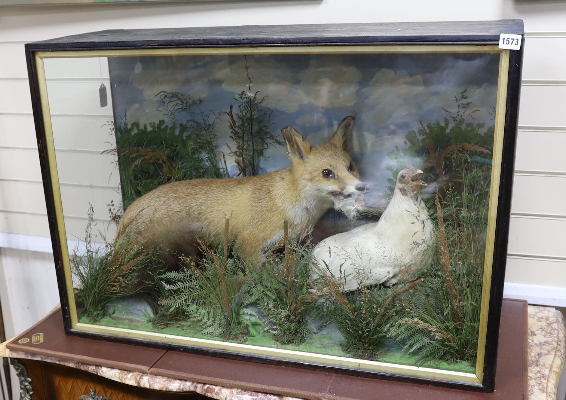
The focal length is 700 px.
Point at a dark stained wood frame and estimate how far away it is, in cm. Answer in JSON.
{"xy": [287, 40], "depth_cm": 136.1}
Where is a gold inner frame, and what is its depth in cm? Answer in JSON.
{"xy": [272, 350], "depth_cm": 153.4}
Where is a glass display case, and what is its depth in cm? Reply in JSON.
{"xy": [284, 190], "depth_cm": 152.0}
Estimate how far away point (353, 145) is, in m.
1.440
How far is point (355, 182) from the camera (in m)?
1.456
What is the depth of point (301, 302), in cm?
149.9
